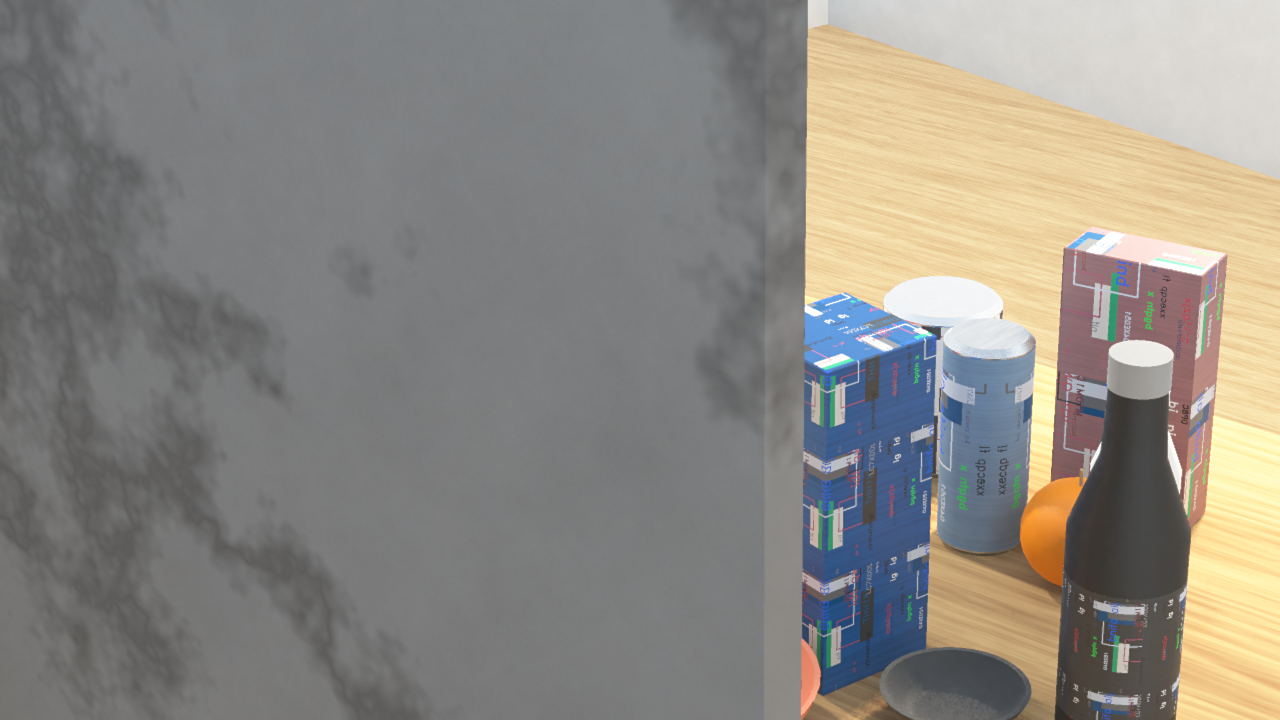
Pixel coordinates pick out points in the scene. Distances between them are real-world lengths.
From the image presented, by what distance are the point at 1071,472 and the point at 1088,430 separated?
0.03 metres

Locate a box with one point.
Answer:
(1146, 307)

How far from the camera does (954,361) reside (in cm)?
141.4

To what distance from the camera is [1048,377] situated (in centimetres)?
168.4

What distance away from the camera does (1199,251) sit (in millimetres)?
1436

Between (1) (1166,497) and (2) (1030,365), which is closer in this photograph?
(1) (1166,497)

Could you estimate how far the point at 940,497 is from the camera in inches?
57.52

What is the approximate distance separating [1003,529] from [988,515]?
14 millimetres

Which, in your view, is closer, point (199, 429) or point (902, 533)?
point (199, 429)

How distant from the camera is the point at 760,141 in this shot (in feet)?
2.33

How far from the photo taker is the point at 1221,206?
407.8 centimetres

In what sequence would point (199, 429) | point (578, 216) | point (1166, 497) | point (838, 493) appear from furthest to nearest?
point (838, 493)
point (1166, 497)
point (199, 429)
point (578, 216)

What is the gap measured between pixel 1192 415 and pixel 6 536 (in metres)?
0.71

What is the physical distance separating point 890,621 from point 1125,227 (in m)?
2.77

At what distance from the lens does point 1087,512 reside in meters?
1.19

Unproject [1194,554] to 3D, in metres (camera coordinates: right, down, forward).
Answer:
(0.327, 0.115, 1.456)

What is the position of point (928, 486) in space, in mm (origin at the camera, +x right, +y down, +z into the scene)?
(154, 67, 1316)

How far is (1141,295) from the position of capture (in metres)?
1.43
